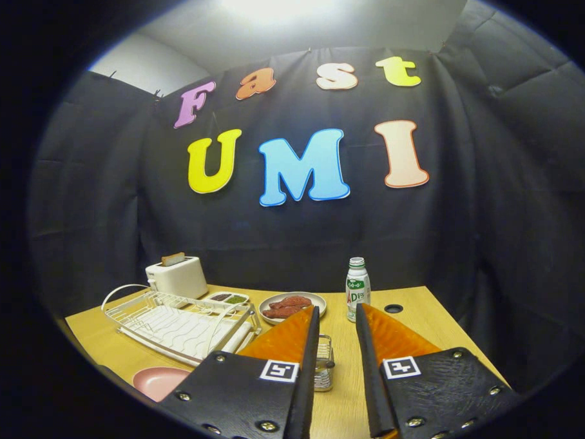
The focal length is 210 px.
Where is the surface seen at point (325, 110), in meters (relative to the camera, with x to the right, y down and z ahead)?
(0.106, -0.499, 0.731)

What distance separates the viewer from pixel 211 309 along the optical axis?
1.838 feet

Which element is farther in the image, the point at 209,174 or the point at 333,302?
the point at 209,174

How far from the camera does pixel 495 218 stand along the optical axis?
45.5 centimetres

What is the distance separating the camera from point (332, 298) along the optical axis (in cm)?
66.7

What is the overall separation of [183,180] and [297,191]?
593 mm

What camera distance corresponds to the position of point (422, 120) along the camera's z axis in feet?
2.008

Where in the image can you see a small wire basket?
(323, 363)

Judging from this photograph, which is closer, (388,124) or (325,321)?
(325,321)

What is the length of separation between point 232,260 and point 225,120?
72.7 centimetres

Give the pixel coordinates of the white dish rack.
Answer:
[176, 325]

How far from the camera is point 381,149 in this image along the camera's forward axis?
66.8 centimetres

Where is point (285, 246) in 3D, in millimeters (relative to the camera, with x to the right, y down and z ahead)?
(-27, 114, 780)

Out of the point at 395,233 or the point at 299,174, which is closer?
the point at 395,233

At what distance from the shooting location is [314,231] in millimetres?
747

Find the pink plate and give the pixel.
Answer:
(158, 381)

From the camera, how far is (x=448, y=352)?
0.051 m

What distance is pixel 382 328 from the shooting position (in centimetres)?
9.5

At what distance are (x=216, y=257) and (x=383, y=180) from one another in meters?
0.761

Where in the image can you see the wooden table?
[421,331]

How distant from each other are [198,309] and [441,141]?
1108 millimetres
